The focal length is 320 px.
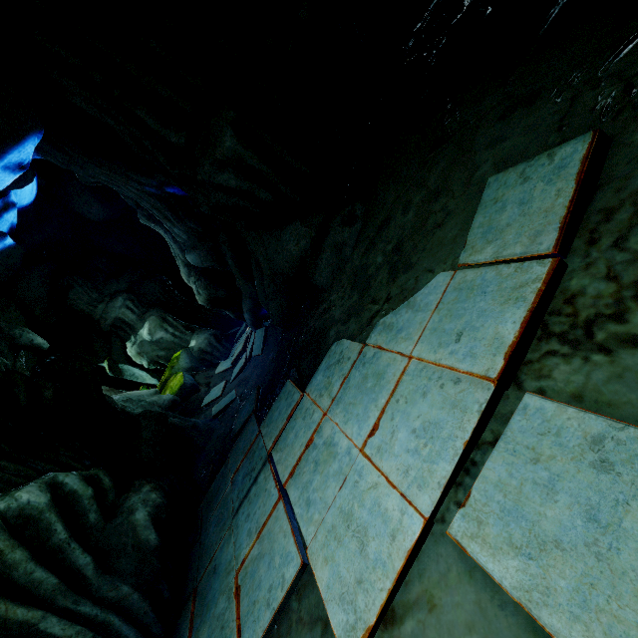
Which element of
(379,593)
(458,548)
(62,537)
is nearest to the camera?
(458,548)

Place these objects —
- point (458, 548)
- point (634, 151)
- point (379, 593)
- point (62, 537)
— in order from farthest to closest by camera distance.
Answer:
point (62, 537), point (634, 151), point (379, 593), point (458, 548)

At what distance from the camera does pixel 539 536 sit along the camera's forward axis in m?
1.22

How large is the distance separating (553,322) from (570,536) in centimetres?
102

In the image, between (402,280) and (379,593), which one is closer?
(379,593)

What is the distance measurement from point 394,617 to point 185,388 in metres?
9.68

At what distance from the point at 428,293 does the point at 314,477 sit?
1849 millimetres

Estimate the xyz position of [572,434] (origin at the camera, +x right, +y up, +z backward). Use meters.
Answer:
(1.06, -0.48, -1.34)

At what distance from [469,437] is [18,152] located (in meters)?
7.88

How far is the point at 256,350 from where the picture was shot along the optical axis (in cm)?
906

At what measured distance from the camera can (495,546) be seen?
1.30m

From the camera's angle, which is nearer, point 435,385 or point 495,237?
point 435,385

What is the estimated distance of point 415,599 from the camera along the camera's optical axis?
4.93 feet

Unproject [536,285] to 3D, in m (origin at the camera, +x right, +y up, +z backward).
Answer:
(1.23, 0.19, -1.80)

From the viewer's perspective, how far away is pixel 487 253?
2.29 m

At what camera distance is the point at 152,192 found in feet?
23.8

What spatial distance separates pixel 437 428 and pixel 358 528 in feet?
2.63

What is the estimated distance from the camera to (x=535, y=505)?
1.28 metres

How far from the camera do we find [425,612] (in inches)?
56.6

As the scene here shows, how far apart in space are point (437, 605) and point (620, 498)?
2.90 ft

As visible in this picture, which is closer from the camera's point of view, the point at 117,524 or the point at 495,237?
the point at 495,237

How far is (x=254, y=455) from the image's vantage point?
4.23 metres

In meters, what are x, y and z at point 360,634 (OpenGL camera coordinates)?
(0.21, -1.57, -1.59)
